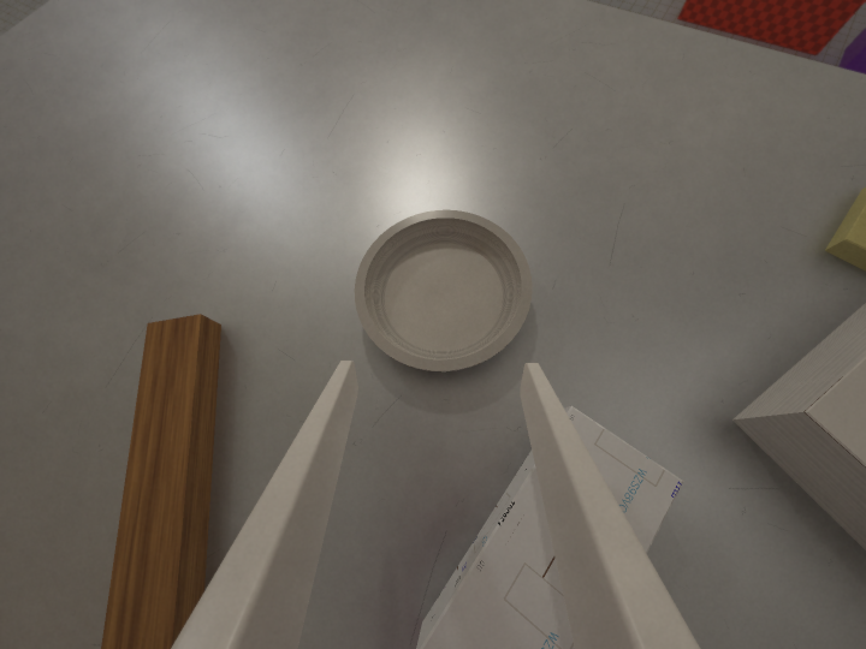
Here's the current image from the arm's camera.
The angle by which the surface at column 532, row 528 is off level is 0°.
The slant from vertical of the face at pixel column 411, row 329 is 90°.
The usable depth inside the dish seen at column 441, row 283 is 1.2 cm.
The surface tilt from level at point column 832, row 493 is 90°.
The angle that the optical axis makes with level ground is 70°.
